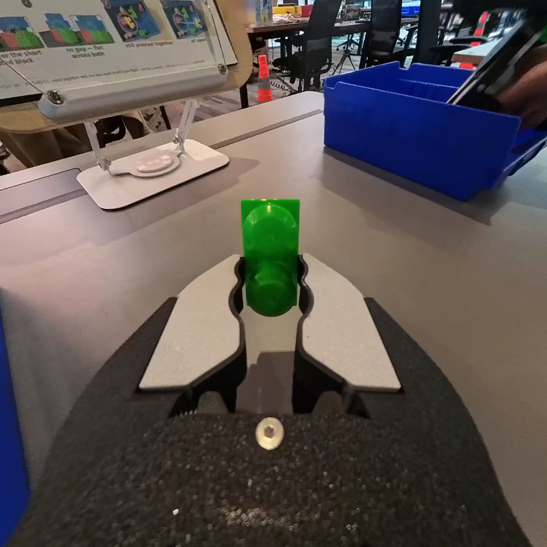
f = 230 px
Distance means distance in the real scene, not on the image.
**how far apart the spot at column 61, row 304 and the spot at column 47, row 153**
approximately 1.383 m

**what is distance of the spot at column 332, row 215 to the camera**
approximately 0.306 m

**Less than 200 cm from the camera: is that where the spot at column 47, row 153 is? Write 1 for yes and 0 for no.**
1

